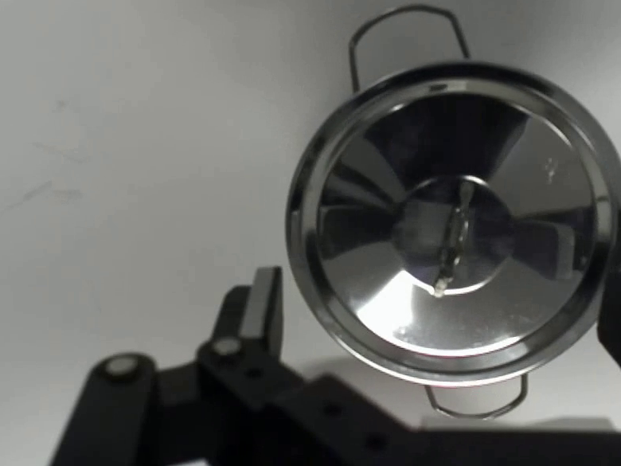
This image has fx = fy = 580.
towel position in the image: Not in view.
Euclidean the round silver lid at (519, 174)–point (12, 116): 21.2cm.
